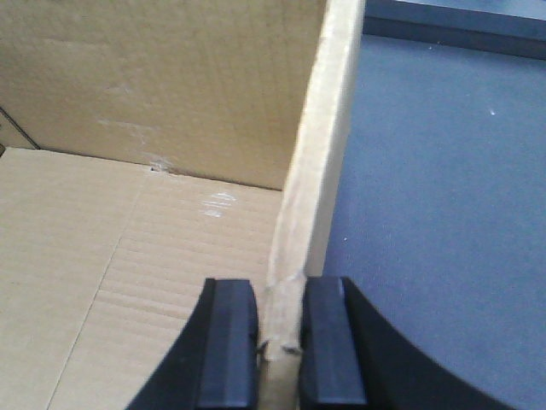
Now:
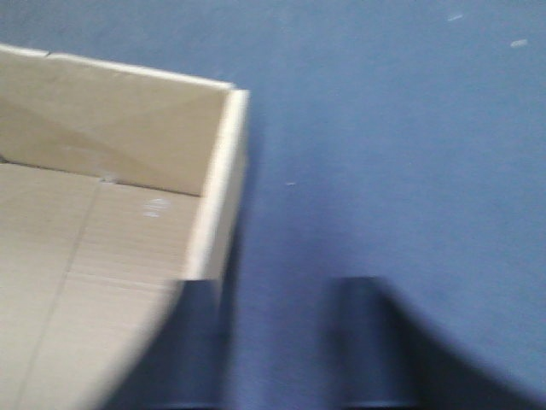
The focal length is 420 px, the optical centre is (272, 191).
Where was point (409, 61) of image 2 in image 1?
[482, 164]
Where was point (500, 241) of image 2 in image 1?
out of view
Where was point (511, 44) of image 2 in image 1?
out of view
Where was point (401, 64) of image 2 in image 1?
[474, 165]
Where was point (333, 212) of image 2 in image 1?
[406, 286]
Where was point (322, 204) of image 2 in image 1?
[397, 277]
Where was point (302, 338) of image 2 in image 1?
hidden
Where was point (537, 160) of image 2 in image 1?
out of view
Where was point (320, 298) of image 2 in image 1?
hidden
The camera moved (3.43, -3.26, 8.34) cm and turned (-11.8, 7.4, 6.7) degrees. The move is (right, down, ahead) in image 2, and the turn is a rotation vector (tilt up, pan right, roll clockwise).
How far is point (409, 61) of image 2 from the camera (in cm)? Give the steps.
Same point in image 1: (482, 164)
Lens distortion: small
Corrected for the turn = (482, 164) rotated by (11.8, -7.4, -6.7) degrees = (415, 57)
Parallax in x = 415 − 409 = 6 px, too small to triangulate
Depth by eye ≈ 56.3 cm
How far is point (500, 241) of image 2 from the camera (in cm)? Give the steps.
Same point in image 1: out of view, so can't triangulate
Depth by eye ≈ 45.3 cm
